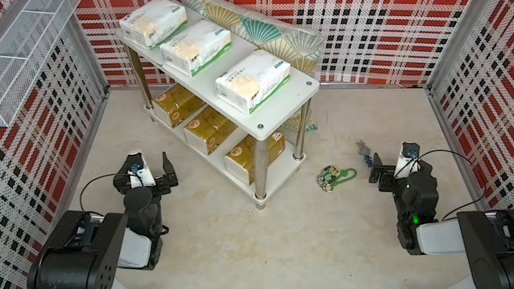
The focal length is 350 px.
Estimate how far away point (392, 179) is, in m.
0.84
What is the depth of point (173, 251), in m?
0.88
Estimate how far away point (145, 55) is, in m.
0.83
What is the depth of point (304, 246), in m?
0.88
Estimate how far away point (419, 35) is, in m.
1.13
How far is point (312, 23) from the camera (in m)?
1.10
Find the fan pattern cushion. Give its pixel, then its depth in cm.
(303, 46), 80.8 cm
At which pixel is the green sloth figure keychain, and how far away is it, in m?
(330, 176), 0.989 m
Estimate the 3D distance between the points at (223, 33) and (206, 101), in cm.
16.7
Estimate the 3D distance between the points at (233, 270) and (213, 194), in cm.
21.3
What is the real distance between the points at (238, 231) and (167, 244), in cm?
18.3
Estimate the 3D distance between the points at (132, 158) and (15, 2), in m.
0.47
